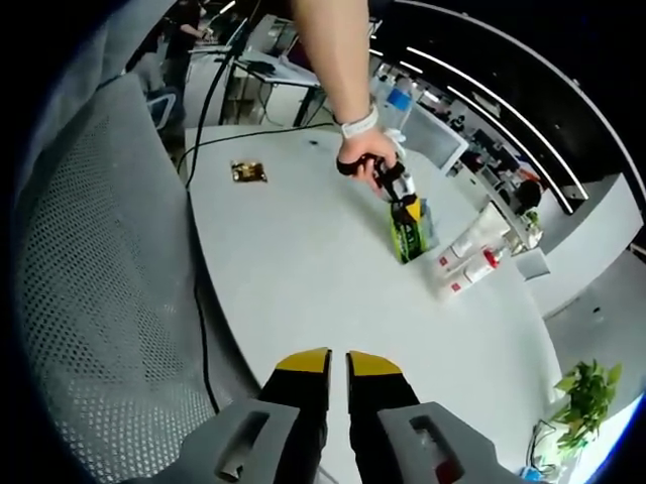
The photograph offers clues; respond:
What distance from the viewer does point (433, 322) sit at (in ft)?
1.070

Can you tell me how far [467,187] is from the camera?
193.5 centimetres

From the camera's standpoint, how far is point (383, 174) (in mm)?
352

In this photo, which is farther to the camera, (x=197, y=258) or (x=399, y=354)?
(x=399, y=354)

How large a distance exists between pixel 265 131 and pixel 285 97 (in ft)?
5.063

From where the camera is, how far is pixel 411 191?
35.4cm

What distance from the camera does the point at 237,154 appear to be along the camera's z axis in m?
0.365

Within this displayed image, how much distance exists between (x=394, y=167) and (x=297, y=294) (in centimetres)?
26.0

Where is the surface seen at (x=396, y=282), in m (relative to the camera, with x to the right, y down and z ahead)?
(0.100, 0.050, 0.341)

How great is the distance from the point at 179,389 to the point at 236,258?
6.78 inches

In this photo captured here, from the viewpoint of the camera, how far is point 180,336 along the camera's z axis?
5.64 inches

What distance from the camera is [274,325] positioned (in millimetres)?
220

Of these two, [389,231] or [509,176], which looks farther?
[509,176]

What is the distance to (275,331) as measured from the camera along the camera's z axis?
0.216 metres

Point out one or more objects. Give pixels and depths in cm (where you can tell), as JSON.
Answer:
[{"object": "upright green packet", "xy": [409, 235], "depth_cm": 38.5}, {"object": "potted plant", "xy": [583, 393]}, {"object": "grey mesh chair", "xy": [91, 262]}, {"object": "small brown sachet", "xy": [247, 171], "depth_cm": 34.7}, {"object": "white table", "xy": [303, 262], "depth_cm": 28.6}, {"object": "black cable", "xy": [204, 349]}]

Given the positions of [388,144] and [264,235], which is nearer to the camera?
[264,235]

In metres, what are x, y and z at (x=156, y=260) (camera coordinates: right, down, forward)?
(-0.171, 0.008, 0.151)

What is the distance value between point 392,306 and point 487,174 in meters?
3.861
